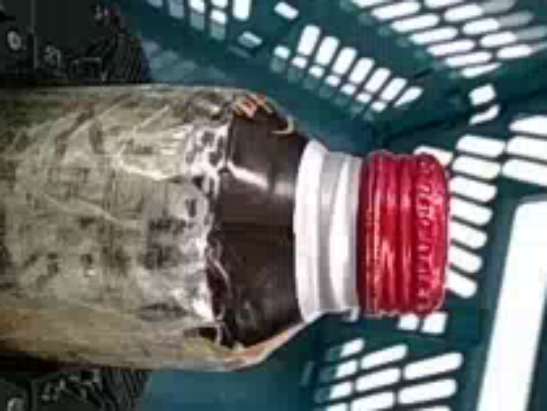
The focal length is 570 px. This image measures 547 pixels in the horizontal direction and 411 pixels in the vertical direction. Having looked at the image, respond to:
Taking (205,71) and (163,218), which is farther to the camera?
(205,71)

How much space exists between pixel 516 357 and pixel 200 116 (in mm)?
197

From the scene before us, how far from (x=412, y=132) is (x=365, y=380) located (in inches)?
6.80

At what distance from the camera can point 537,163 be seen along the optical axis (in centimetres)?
27.8

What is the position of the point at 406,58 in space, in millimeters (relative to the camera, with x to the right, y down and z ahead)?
(77, -85, 322)

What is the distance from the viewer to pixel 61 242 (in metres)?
0.134

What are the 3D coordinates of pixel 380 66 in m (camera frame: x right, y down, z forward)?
(0.065, -0.084, 0.340)

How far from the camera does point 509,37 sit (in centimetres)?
27.3

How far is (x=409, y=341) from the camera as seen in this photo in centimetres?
31.9

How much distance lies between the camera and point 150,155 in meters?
0.132

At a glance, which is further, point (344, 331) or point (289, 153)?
point (344, 331)

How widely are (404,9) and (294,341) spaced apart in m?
0.233

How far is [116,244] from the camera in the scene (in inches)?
5.06

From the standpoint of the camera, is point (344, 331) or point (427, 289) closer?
point (427, 289)

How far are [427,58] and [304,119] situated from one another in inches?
4.62

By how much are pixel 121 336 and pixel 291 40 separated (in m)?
0.249

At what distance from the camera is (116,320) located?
0.436 feet

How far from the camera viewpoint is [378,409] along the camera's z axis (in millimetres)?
325

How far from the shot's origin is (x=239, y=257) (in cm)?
12.6

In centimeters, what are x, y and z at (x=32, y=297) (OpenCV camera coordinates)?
(-5.4, 2.1, 13.8)

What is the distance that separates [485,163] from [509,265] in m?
0.067
